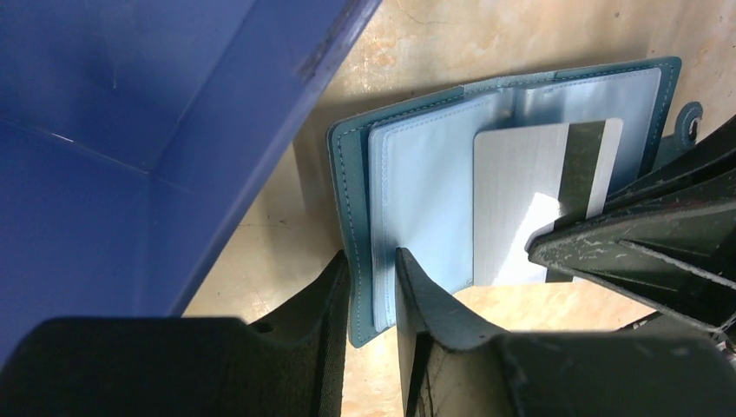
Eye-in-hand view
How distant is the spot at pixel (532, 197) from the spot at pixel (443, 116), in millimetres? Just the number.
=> 59
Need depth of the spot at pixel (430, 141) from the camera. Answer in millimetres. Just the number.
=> 133
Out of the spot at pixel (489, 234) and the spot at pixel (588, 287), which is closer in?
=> spot at pixel (489, 234)
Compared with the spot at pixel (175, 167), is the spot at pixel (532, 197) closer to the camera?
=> no
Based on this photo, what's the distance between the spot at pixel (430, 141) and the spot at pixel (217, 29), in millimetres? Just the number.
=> 74
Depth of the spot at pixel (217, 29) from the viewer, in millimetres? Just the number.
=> 101
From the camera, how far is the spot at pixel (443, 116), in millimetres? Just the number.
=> 131
